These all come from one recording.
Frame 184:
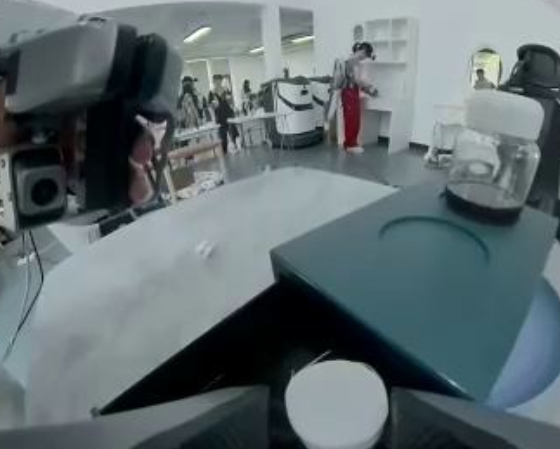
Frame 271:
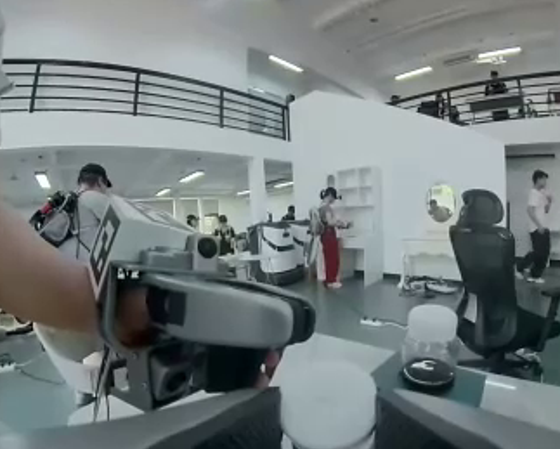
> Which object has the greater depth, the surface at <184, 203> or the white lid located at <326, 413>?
surface at <184, 203>
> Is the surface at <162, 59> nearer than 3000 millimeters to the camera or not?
No
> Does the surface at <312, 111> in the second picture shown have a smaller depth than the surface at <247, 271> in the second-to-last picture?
No
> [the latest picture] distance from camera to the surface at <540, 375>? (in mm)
985
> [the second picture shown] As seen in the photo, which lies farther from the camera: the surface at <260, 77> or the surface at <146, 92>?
surface at <260, 77>
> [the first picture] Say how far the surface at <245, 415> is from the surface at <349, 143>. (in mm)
4170
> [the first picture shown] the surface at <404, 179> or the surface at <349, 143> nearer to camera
surface at <404, 179>
